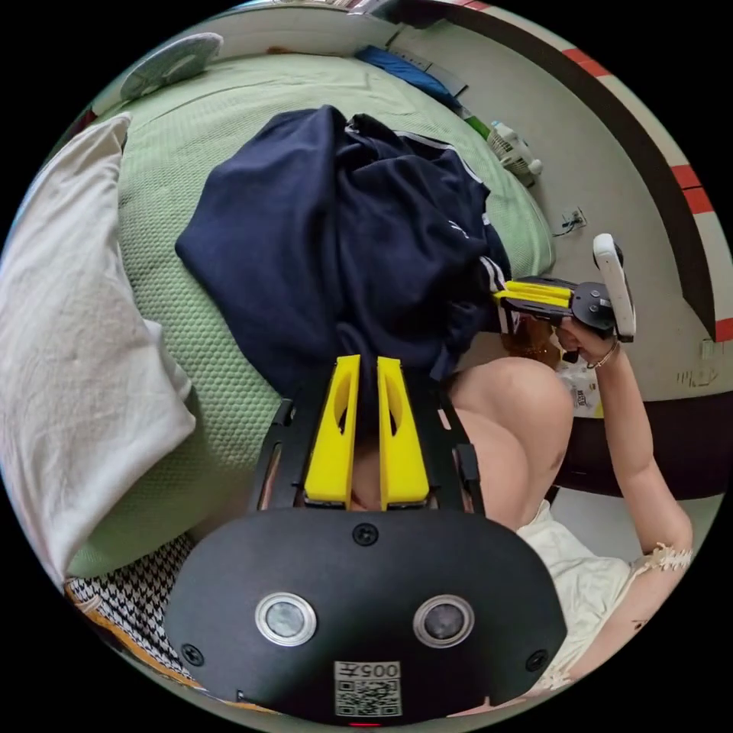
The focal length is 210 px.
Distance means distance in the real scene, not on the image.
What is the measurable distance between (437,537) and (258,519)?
0.049 meters

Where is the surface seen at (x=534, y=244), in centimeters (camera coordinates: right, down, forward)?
(46.8, -36.2, 44.0)

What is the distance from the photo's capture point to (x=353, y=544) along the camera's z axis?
0.044 meters

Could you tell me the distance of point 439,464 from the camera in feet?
0.234

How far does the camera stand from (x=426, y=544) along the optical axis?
4.3 cm

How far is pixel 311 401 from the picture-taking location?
93 millimetres

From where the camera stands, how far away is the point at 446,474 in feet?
0.222

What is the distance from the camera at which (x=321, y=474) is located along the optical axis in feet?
0.217

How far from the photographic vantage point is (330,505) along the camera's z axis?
0.061 m

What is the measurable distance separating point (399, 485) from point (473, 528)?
27 millimetres

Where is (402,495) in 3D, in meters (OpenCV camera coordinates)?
(0.011, 0.040, 0.062)

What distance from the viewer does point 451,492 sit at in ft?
0.205

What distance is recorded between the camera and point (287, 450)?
0.236ft

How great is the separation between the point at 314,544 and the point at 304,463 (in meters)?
0.030

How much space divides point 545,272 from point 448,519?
0.771m

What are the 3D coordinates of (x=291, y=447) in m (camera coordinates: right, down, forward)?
(-0.029, 0.028, 0.073)

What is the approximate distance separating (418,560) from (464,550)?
1.3cm
